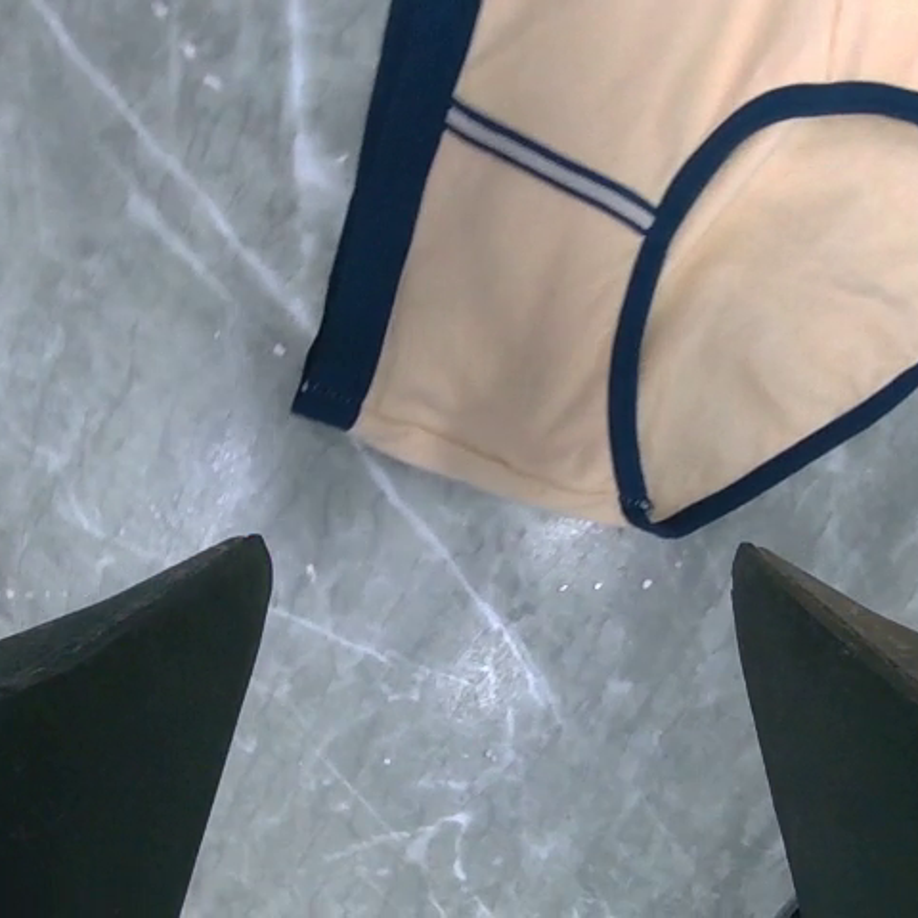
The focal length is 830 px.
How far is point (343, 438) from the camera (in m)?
0.227
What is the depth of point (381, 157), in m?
0.210
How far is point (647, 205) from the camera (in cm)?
22.6
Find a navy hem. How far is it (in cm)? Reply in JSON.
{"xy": [788, 104], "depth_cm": 22.2}
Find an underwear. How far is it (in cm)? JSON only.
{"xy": [710, 205], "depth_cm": 22.9}
